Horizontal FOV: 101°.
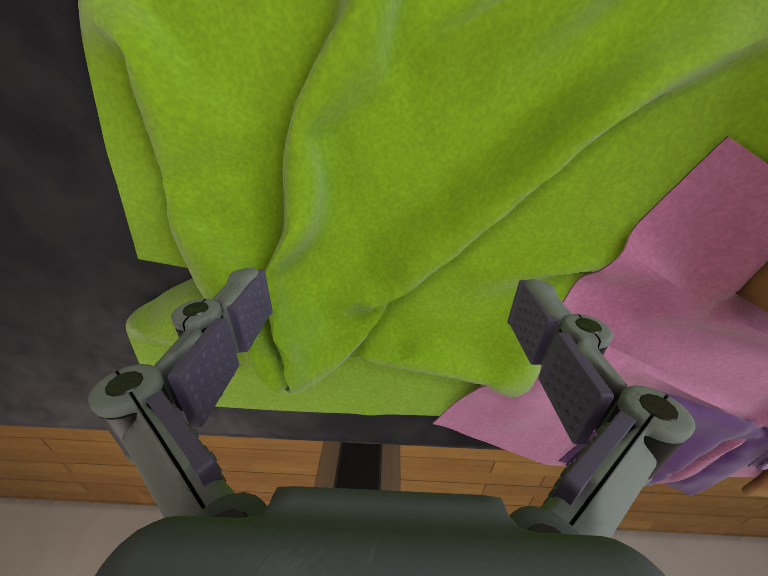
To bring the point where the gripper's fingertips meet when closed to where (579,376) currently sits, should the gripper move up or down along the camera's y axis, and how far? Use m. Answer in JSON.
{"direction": "down", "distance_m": 0.022}

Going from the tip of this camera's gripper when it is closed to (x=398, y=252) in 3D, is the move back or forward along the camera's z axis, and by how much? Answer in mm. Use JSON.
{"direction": "forward", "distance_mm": 58}

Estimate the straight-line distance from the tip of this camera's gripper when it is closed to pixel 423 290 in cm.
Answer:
8.9

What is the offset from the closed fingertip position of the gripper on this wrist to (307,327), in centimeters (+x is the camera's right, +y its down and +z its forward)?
(-5.0, 2.1, 5.7)

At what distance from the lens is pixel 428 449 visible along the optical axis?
1.719m

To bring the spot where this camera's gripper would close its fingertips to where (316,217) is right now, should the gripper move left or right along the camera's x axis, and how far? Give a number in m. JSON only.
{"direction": "left", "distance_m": 0.041}

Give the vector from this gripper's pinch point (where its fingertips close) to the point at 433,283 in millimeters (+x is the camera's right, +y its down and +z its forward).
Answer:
(32, -6, 82)

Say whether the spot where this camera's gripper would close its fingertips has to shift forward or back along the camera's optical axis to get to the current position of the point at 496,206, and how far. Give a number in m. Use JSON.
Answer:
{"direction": "forward", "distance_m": 0.031}

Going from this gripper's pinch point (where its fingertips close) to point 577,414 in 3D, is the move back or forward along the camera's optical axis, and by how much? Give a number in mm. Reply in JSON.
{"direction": "back", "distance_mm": 49}

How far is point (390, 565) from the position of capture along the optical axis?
40 millimetres

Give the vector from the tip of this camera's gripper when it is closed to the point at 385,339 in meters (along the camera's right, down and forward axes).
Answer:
(-0.002, 0.035, 0.095)

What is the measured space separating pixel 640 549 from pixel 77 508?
12.250 feet

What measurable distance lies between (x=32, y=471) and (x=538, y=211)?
10.314 feet

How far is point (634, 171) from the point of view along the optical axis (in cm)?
17.9

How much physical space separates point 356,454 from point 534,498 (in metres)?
1.766

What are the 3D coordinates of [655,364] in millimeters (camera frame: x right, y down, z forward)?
(216, 61, 253)

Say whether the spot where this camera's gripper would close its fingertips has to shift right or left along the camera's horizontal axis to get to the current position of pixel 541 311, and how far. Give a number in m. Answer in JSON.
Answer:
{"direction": "right", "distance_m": 0.054}

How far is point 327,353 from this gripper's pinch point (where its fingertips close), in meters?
0.085

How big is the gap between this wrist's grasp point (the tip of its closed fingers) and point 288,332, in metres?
0.077

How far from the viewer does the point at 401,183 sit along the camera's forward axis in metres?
0.187
